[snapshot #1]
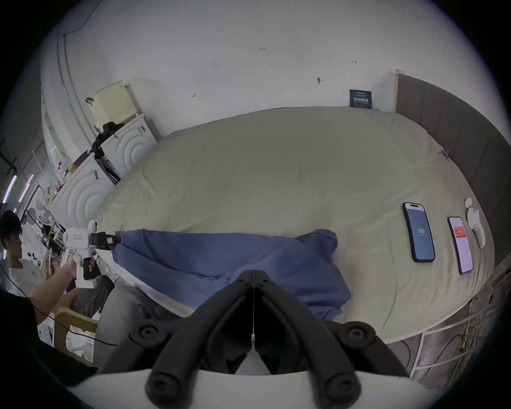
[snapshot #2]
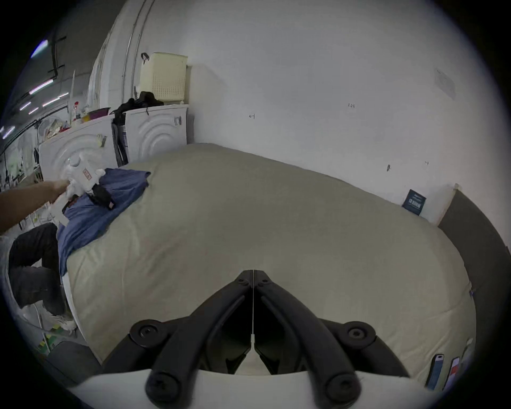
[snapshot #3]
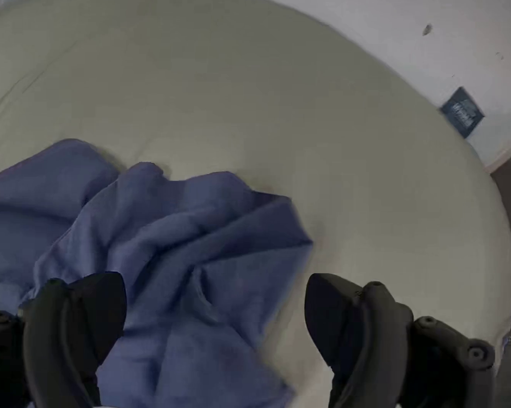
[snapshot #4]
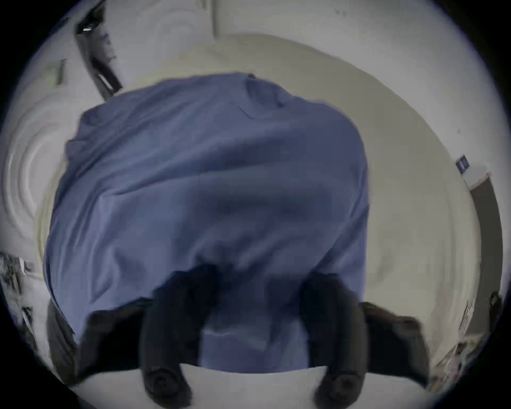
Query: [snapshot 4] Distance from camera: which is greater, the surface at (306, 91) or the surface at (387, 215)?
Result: the surface at (306, 91)
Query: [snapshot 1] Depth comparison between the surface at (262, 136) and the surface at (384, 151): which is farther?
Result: the surface at (262, 136)
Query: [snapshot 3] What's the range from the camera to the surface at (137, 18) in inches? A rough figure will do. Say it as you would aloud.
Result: nine inches
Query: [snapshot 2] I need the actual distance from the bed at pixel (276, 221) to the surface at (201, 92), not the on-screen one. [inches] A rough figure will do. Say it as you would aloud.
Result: fifty-three inches
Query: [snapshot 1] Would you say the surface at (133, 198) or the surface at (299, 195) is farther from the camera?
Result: the surface at (133, 198)
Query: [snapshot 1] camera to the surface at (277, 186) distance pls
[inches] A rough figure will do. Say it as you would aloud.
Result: fifteen inches
